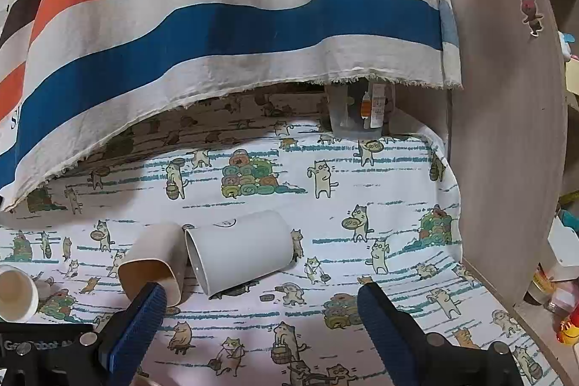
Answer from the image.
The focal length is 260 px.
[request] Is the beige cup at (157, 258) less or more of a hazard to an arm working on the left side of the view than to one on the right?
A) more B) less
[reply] A
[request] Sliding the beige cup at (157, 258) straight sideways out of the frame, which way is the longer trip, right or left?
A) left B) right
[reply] B
